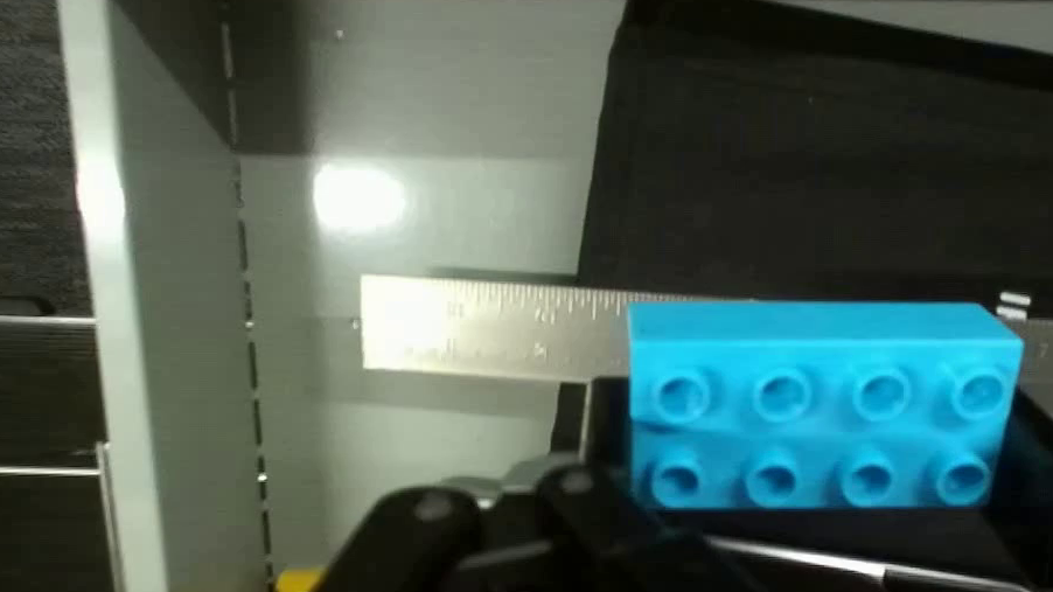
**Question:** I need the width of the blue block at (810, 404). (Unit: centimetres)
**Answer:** 3.6 cm

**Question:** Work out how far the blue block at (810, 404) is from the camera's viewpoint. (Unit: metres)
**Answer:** 0.146 m

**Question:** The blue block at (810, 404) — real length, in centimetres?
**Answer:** 6.4 cm

